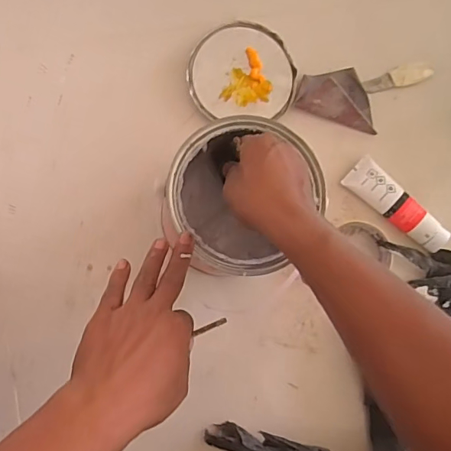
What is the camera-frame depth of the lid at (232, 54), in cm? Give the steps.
Edge pixels: (186, 72), (298, 72)
True size across the line of sight ≈ 14.6 cm
Size in the image = 298 − 186 = 112 px
Focal length ≈ 460 px
Depth = focal length × true size ÷ size in the image = 460 × 14.6 ÷ 112 = 60.0 cm
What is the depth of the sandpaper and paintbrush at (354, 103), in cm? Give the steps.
Edge pixels: (297, 84), (431, 76)
True size across the line of sight ≈ 17.7 cm
Size in the image = √((431 − 297)² + (84 − 76)²) = 134 px
Depth = focal length × true size ÷ size in the image = 460 × 17.7 ÷ 134 = 60.8 cm
